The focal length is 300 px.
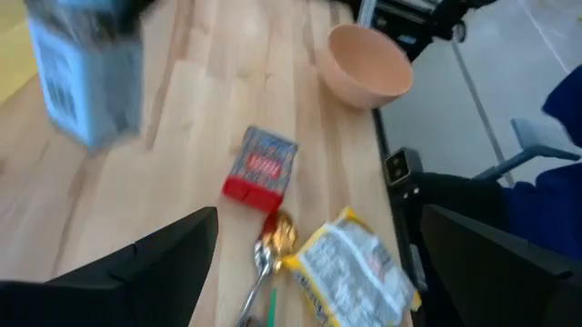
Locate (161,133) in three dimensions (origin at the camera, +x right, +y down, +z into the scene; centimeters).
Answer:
(-15.8, -3.9, 35.2)

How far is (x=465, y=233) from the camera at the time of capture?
0.273 ft

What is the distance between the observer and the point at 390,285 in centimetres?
30.9

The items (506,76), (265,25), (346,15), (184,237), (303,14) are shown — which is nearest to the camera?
(184,237)

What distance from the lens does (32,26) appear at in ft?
0.505

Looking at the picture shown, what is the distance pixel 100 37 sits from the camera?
15.3 centimetres

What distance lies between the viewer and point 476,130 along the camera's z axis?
6.653 ft

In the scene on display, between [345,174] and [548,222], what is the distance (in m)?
0.553

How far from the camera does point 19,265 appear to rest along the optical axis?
0.251 meters

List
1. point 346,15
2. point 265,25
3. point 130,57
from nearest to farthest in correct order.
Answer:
1. point 130,57
2. point 265,25
3. point 346,15

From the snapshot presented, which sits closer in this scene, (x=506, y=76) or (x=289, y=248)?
(x=289, y=248)

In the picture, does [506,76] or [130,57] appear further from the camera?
[506,76]

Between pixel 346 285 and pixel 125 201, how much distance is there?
0.244 m

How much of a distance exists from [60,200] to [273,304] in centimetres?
23.3

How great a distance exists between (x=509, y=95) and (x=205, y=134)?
274.0 centimetres

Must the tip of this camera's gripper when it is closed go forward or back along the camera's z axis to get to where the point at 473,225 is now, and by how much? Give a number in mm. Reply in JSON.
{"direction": "back", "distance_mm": 24}

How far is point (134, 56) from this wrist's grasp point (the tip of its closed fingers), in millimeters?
155

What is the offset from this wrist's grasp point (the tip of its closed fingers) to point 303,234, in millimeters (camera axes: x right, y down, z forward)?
(2, 63, 244)

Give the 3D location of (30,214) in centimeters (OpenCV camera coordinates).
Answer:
(-24.4, 4.5, 27.0)

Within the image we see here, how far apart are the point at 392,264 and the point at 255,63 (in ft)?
1.144

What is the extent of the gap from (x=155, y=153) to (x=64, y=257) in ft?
0.431

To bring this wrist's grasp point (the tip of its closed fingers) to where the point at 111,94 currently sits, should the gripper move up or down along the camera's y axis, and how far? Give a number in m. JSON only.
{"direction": "up", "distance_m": 0.062}

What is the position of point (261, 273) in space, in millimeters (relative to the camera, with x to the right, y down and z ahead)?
(-33, 113, 308)

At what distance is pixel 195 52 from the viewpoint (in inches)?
17.00

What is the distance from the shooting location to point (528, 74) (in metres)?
2.601

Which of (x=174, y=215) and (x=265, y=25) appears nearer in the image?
(x=174, y=215)

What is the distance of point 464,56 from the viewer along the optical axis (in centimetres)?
250.6
